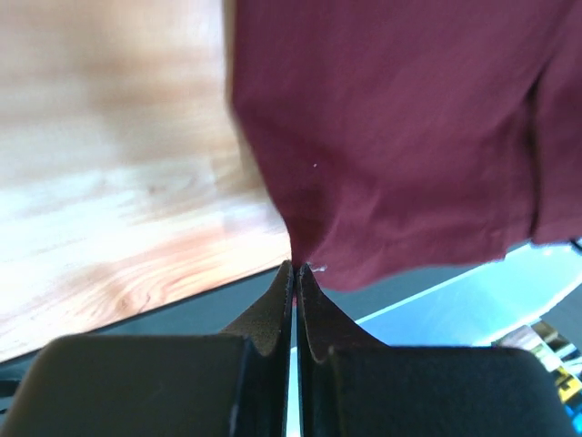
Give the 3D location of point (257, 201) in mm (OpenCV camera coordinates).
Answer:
(-19, -9, 168)

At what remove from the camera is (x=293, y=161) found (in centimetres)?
15.7

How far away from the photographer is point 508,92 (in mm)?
185

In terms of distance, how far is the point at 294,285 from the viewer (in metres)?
0.115

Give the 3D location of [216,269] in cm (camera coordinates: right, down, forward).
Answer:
(-4.3, 2.6, 19.1)

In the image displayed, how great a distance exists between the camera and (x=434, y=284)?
342 millimetres

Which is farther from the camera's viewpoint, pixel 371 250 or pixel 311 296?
pixel 371 250

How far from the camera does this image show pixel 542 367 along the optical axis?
0.106 feet

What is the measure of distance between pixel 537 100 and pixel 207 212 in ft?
0.632

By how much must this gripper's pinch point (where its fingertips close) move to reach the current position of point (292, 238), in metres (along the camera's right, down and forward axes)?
(-0.001, -0.012, 0.029)

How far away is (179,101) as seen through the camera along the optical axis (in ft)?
0.389

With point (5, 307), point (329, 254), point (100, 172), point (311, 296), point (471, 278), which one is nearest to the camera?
point (311, 296)

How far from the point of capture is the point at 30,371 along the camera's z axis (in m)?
0.032

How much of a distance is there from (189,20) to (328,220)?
0.360 ft

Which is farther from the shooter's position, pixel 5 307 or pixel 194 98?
pixel 5 307

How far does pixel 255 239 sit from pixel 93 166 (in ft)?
0.286

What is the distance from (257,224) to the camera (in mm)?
180

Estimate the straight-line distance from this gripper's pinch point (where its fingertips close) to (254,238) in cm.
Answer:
4.5

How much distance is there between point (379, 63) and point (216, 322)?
0.569ft

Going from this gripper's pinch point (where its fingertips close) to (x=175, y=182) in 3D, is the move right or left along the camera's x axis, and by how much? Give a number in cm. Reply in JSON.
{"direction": "left", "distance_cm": 4.7}

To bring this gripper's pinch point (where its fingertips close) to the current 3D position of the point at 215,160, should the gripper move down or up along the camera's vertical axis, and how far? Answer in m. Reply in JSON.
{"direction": "up", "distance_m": 0.044}

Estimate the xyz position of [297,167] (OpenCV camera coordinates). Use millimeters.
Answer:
(0, -24, 160)

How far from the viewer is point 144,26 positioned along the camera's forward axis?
0.099 metres

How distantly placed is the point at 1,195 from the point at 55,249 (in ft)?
0.102

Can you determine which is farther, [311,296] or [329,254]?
[329,254]

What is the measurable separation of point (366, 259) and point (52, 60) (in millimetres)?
180

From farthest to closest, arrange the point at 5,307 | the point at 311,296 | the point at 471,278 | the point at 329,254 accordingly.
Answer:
1. the point at 471,278
2. the point at 329,254
3. the point at 5,307
4. the point at 311,296
